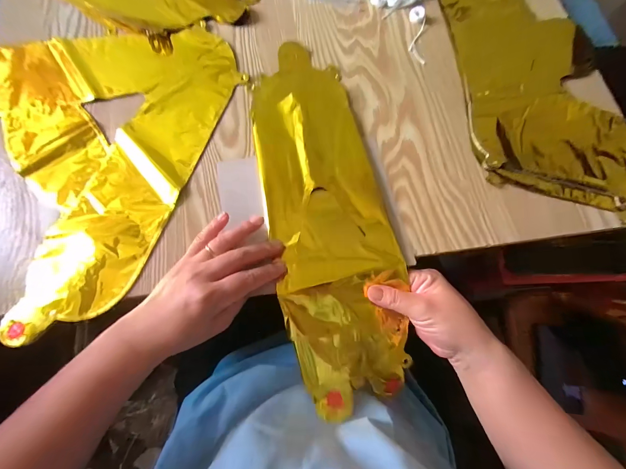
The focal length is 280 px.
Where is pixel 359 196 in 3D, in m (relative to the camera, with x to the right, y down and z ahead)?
(0.052, -0.042, 0.313)

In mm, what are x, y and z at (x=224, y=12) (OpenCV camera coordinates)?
(-125, -316, 398)

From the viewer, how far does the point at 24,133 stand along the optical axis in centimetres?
33.3

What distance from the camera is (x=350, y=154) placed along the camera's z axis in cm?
33.1

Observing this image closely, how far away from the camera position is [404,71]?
38.0 centimetres

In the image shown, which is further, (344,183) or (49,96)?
(49,96)

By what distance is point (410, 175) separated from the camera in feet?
1.090

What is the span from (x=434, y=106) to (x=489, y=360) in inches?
11.83

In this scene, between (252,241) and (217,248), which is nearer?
(217,248)

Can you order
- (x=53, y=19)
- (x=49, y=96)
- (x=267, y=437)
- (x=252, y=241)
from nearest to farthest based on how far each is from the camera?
1. (x=267, y=437)
2. (x=252, y=241)
3. (x=49, y=96)
4. (x=53, y=19)

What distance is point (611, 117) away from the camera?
1.170ft

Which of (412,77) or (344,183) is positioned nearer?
(344,183)

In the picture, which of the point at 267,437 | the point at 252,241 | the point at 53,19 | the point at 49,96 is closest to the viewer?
the point at 267,437

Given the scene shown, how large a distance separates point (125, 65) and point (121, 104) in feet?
0.220

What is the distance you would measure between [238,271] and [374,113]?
0.847 feet

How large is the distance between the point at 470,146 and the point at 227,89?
0.316m

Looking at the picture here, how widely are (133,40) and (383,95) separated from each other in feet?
1.171

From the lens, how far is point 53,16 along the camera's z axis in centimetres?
39.7

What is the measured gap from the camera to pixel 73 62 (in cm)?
36.6

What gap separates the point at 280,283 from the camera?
11.13 inches

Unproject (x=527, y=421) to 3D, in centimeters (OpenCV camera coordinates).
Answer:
(19.3, 16.8, 25.2)

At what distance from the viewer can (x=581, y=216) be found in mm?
317

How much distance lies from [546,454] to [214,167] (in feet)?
1.408
